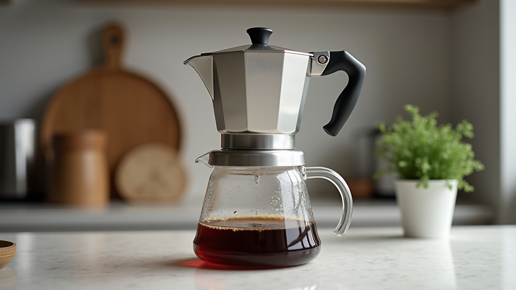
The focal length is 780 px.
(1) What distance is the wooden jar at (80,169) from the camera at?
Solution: The depth of the wooden jar at (80,169) is 56.5 inches.
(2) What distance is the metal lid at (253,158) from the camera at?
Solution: The depth of the metal lid at (253,158) is 29.4 inches.
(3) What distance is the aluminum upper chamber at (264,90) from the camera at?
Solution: The depth of the aluminum upper chamber at (264,90) is 29.9 inches.
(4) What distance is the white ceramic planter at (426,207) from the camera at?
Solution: The depth of the white ceramic planter at (426,207) is 37.2 inches.
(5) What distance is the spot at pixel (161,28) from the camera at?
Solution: The depth of the spot at pixel (161,28) is 63.9 inches.
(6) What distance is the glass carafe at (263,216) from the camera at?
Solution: The depth of the glass carafe at (263,216) is 30.0 inches.
